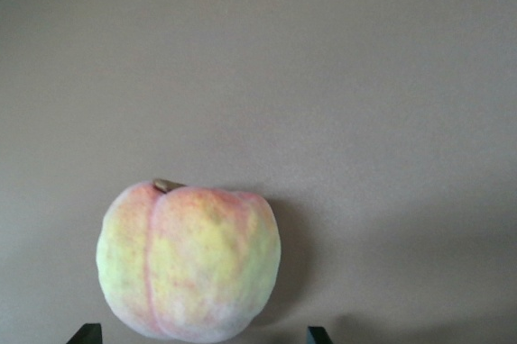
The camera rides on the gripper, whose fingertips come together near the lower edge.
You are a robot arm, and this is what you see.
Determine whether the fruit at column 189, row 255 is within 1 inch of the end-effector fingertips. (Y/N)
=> N
